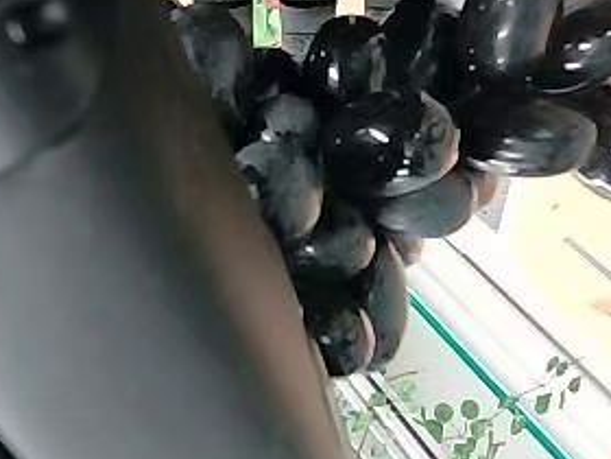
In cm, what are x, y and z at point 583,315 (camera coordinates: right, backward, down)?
(24.0, -62.2, 7.2)

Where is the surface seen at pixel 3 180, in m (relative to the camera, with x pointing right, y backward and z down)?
(-0.024, -0.049, -0.004)

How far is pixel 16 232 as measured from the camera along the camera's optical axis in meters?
0.052

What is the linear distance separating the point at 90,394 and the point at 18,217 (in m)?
0.019

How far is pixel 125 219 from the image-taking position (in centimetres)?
5.5

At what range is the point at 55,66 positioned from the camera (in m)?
0.048

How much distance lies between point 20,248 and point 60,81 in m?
0.014

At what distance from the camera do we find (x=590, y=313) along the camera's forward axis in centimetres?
62.2

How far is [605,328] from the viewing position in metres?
0.614

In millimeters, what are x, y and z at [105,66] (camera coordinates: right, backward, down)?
(-17, -51, -13)

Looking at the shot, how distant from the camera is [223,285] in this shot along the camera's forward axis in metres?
0.063

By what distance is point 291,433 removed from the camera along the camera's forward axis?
0.243ft

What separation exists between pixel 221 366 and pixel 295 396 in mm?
12

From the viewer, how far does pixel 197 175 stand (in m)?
0.061

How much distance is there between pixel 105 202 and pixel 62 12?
1.6 cm

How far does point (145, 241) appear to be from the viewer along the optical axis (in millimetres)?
57
